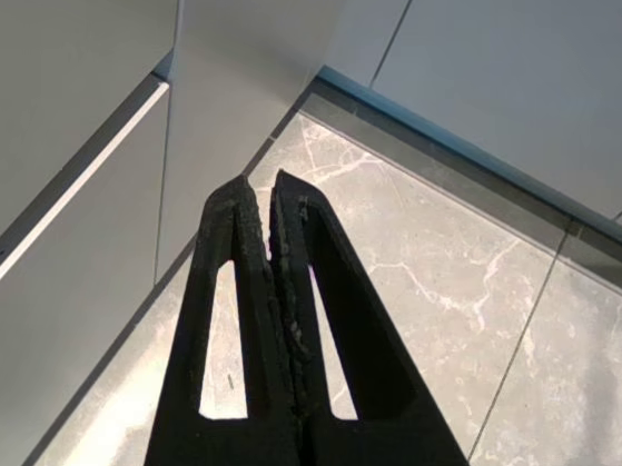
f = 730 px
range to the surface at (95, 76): 32.5 centimetres
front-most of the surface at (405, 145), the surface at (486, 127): the surface at (486, 127)
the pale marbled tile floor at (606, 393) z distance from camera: 92.7 centimetres
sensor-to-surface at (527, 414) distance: 89.4 centimetres
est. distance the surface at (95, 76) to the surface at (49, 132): 3.5 centimetres
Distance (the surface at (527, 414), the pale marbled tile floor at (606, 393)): 10.7 centimetres
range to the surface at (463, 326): 93.0 centimetres
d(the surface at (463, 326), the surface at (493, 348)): 4.3 centimetres
